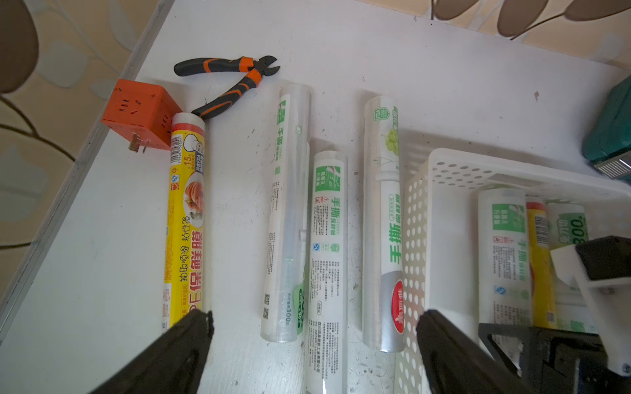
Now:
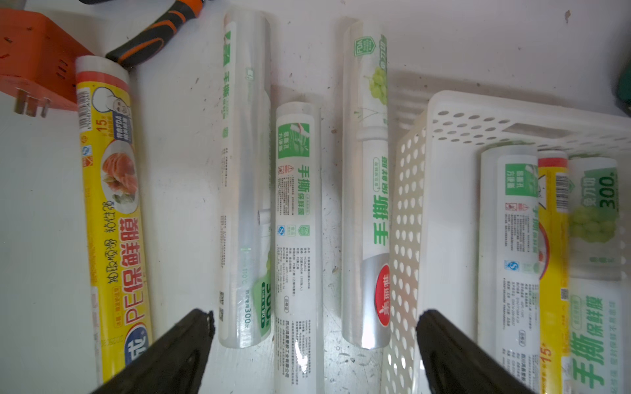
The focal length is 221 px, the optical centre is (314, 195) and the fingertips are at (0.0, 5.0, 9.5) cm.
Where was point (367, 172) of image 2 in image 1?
[384, 205]
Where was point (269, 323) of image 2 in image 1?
[302, 325]
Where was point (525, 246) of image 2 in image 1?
[512, 274]
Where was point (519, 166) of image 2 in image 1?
[503, 206]
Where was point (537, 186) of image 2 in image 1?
[522, 223]
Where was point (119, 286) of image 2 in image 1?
[187, 284]
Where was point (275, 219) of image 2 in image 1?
[311, 238]
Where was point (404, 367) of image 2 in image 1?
[414, 368]
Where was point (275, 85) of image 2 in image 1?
[312, 137]
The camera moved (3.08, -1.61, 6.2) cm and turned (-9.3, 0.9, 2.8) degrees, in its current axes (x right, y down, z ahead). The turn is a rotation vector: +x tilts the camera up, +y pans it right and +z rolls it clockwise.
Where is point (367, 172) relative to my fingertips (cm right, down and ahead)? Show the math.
In image 1: (384, 205)
Lens distortion: small
With the camera's turn undone = (384, 205) rotated by (9.3, -0.9, -2.8) degrees = (380, 166)
Disparity in x = 380 - 367 = 13 px
Pixels from centre = 380 - 314 = 66 px
Depth = (focal length * move right - pixels from centre * move ahead) / disparity = (221 * 3.08 - 66 * 6.2) / 13 = (680.68 - 409.2) / 13 = 271.48 / 13 = 20.9 cm
Right of the camera = (x - centre x) * depth / focal length = (367 - 314) * 20.9 / 221 = 5.0 cm
Down from the camera = (y - centre y) * depth / focal length = (172 - 195) * 20.9 / 221 = -2.2 cm
Offset = (right, down, depth) - fingertips = (5.0, -2.2, 20.9) - (0.0, 5.0, 9.5) = (5.0, -7.2, 11.4) cm
Would closing now pinch that exact spot? no
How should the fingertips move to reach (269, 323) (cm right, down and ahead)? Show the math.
In image 1: (302, 325)
Lens distortion: small
With the camera's turn undone = (302, 325) rotated by (9.3, -0.9, -2.8) degrees = (305, 281)
Disparity in y = 281 - 323 = -42 px
Pixels from centre = 281 - 195 = 86 px
Depth = (focal length * move down - pixels from centre * move ahead) / disparity = (221 * (-1.61) - 86 * 6.2) / (-42) = (-355.81 - 533.2) / (-42) = -889.01 / (-42) = 21.2 cm
Right of the camera ≈ -4.4 cm
Down from the camera ≈ 11.6 cm
Offset = (right, down, depth) - fingertips = (-4.4, 11.6, 21.2) - (0.0, 5.0, 9.5) = (-4.4, 6.6, 11.7) cm
Would closing now pinch that exact spot? no
